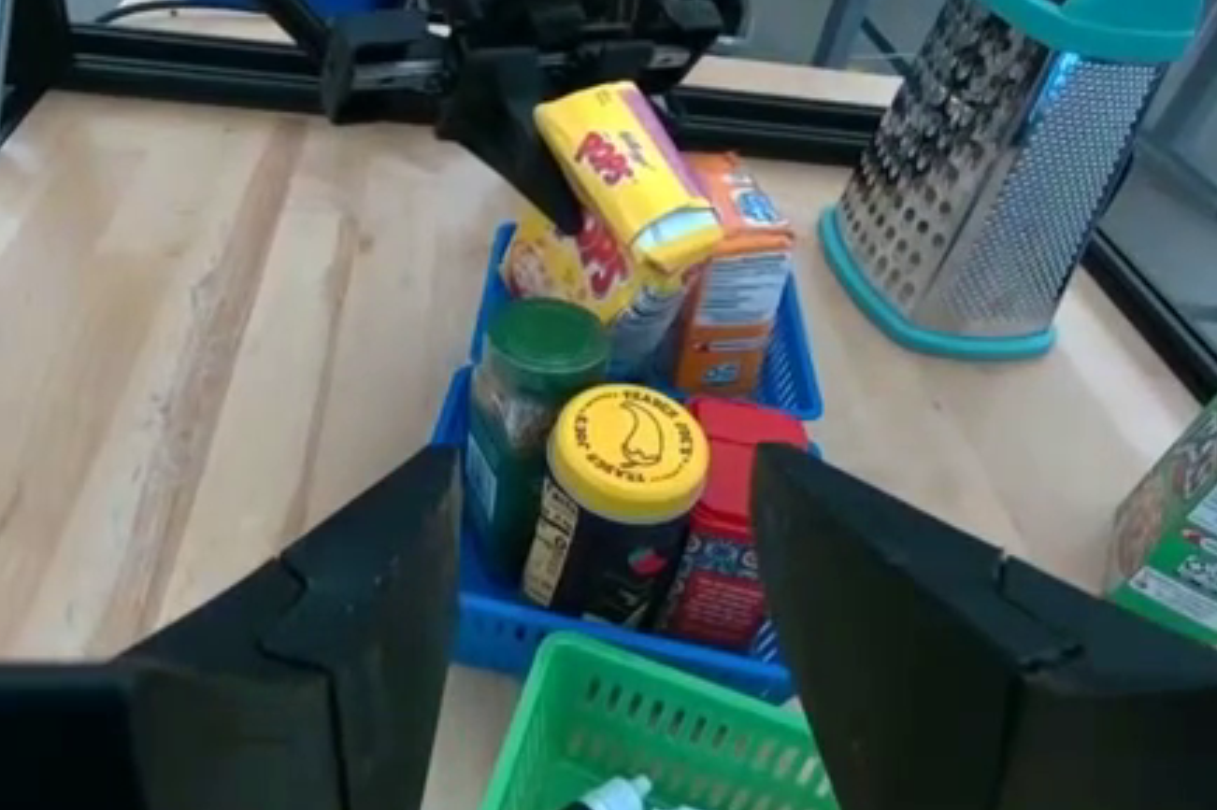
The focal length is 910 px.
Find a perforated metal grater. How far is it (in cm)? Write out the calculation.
Position in the image: (994, 163)
Edges: (917, 57), (1128, 156)
Span in pixels = sqrt((1128 - 917)**2 + (156 - 57)**2) = 233 px
Real span ~ 12.0 cm
Distance = focal length * real span / span in pixels = 910 * 12.0 / 233 = 46.9 cm
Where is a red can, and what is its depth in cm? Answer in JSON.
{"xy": [713, 612], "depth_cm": 31.8}
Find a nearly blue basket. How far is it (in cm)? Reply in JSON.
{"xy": [500, 629], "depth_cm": 31.1}
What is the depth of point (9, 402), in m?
0.407
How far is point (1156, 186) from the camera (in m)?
2.664
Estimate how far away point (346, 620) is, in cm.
6.4
